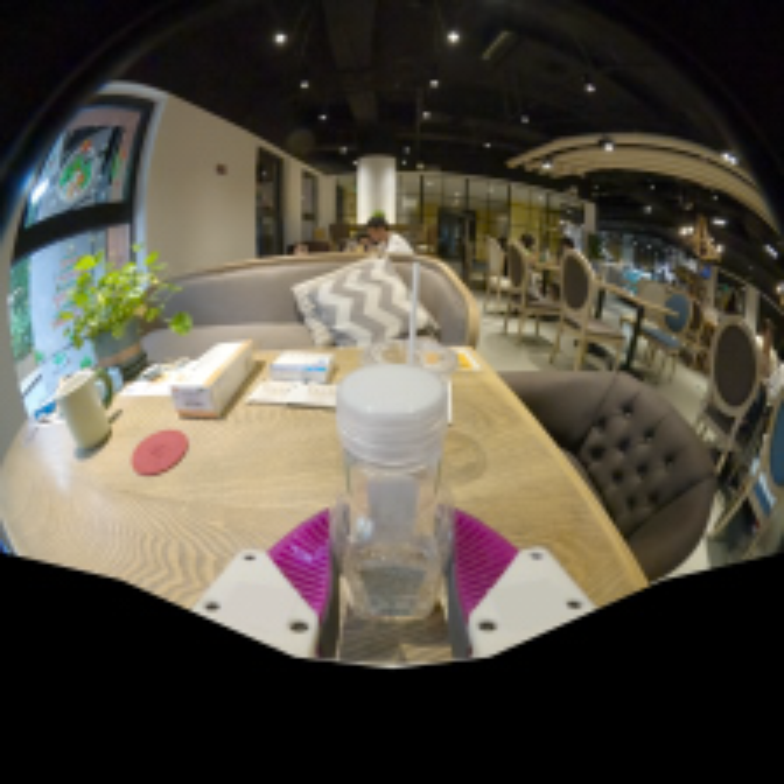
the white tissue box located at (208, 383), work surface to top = 5 cm
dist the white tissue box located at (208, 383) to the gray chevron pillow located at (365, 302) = 89 cm
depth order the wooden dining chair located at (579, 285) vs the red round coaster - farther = the wooden dining chair
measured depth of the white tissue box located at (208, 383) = 34 cm
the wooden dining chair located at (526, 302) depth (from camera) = 253 cm
